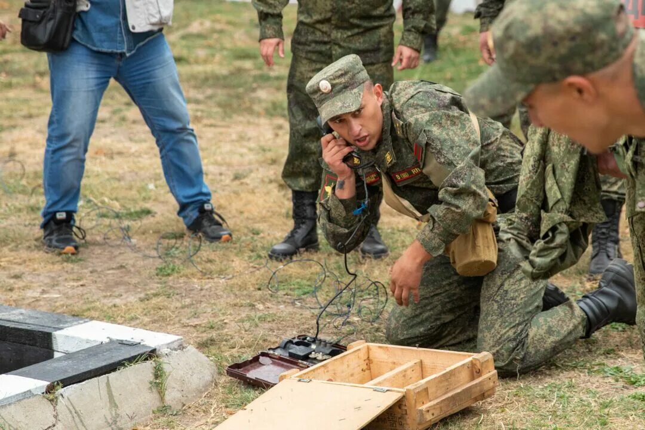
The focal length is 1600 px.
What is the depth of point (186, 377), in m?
6.555
